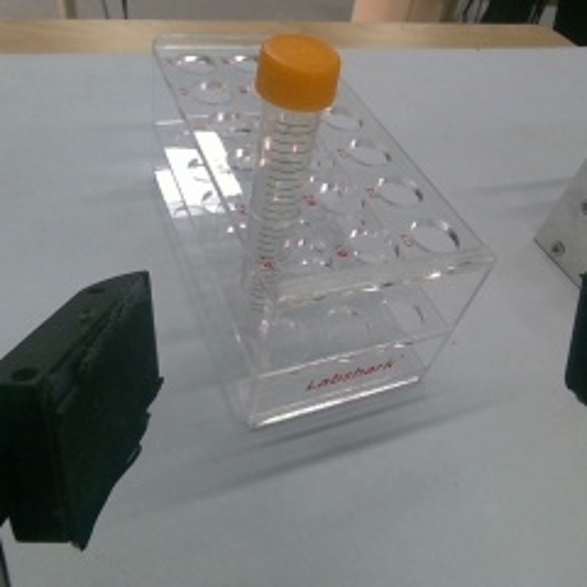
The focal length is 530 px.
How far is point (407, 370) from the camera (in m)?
0.209
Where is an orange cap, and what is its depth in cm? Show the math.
Position in the image: (299, 62)
Edges: (260, 66), (335, 78)
Span in pixels = √((335 − 260)² + (78 − 66)²) = 76 px
Physical span ≈ 1.9 cm
Distance from the camera = focal length × physical span ÷ span in pixels = 530 × 1.9 ÷ 76 = 13.2 cm
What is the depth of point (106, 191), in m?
0.265
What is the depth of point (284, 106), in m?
0.133
